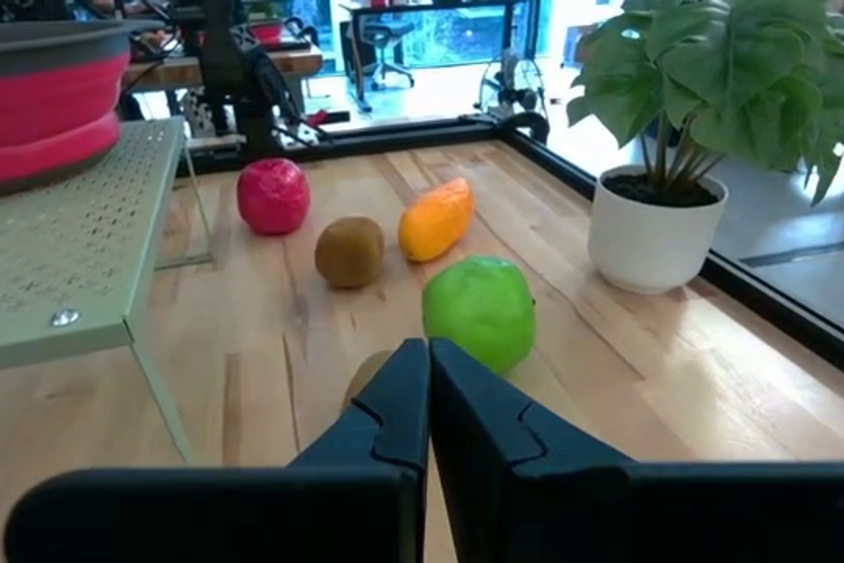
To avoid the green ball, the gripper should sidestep left.
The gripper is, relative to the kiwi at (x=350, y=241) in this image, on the right.
